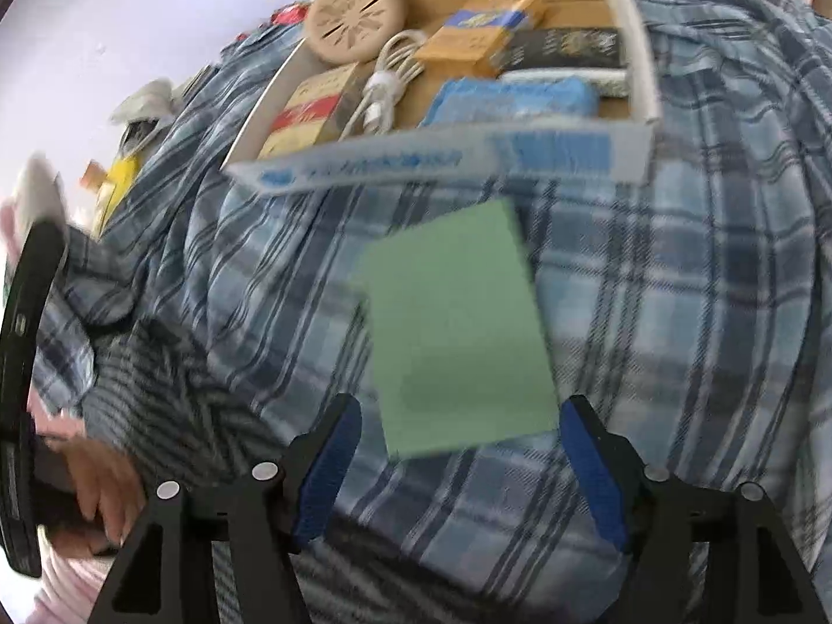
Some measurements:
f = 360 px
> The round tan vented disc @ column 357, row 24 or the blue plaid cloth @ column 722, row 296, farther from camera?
The round tan vented disc is the farther one.
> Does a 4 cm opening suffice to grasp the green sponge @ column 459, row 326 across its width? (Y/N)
N.
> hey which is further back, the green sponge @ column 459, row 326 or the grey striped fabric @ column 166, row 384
the grey striped fabric
